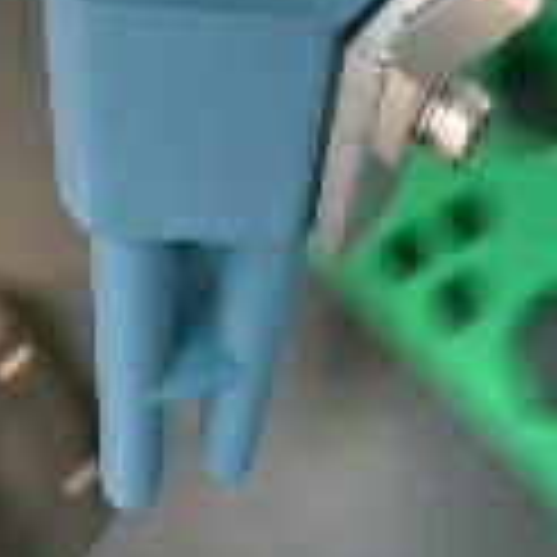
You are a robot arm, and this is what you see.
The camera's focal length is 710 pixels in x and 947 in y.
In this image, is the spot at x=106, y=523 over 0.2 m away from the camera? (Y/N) Y.
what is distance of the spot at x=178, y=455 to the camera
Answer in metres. The spot at x=178, y=455 lies at roughly 0.44 m from the camera.
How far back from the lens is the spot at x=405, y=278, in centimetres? The distance from the camera to the spot at x=405, y=278 is 38 cm.
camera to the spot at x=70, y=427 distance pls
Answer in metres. In this image, the depth of the spot at x=70, y=427 is roughly 0.39 m.
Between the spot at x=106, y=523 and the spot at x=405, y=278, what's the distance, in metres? The segment joining the spot at x=106, y=523 and the spot at x=405, y=278 has a length of 0.22 m.
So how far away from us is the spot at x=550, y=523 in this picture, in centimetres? From where the picture was taken, the spot at x=550, y=523 is about 40 cm away.
